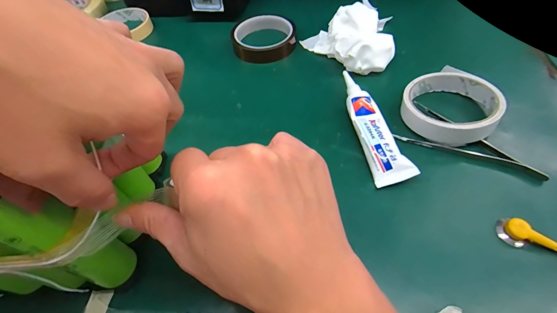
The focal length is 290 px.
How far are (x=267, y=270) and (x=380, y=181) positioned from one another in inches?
6.58

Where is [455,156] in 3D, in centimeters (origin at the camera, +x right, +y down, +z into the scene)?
(16.7, 0.0, 27.0)

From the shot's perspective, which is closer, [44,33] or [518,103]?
[44,33]

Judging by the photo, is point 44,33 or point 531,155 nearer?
point 44,33

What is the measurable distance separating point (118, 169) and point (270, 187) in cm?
9.8

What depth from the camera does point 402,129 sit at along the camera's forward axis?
0.297m

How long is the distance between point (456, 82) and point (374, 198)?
0.546 feet

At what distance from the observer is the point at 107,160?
16.6 cm

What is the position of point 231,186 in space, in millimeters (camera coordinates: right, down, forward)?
(-21, 13, 127)

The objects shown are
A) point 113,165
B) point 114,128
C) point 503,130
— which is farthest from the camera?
point 503,130

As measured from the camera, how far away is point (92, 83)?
4.38 inches

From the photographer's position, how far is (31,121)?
0.332ft

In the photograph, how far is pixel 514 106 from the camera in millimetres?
322

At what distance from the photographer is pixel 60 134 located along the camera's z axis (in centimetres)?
11.0

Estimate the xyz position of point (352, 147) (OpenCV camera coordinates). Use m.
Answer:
(0.075, -0.009, 0.291)

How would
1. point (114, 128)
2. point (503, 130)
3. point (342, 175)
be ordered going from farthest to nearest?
point (503, 130) > point (342, 175) > point (114, 128)

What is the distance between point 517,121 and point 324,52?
0.234 metres

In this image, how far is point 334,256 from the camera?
0.143 m

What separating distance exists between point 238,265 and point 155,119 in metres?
0.079

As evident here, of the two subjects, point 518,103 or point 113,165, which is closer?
point 113,165

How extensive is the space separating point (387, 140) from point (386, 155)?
16mm

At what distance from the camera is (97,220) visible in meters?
0.173

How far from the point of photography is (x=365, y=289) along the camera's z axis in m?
0.142
